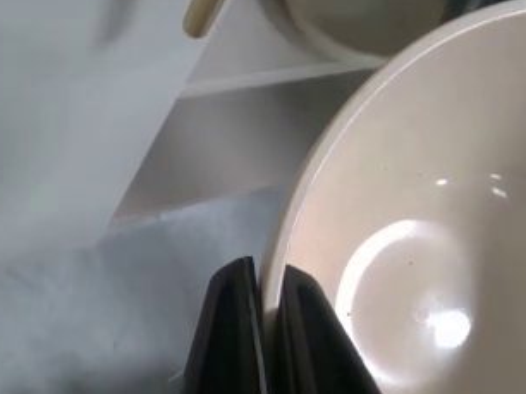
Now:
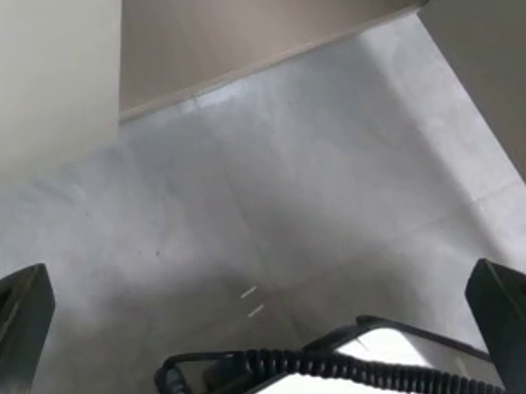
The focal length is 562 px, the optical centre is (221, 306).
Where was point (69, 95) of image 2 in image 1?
[79, 210]
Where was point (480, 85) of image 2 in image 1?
hidden
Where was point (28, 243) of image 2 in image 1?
out of view
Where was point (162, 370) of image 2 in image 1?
out of view
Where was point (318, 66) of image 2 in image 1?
[262, 199]
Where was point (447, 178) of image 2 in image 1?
hidden
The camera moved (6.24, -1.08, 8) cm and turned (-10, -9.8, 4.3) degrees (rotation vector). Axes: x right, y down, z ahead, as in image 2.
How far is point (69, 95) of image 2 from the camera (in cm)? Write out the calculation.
Match in image 1: (79, 210)
Lens distortion: small
With the camera's turn undone = (79, 210) rotated by (10, 9.8, -4.3) degrees = (164, 117)
Shift in x = 164 - 69 = 95 px
Pixels from centre = 164 - 221 = -57 px
Depth = (focal length * move right - pixels from centre * move ahead) / shift = (562 * 6.24 - (-57) * 8) / 95 = (3506.88 - (-456)) / 95 = 3962.88 / 95 = 41.7 cm
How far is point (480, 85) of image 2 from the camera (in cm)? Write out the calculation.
Match in image 1: hidden, so can't triangulate
Depth: about 60.3 cm
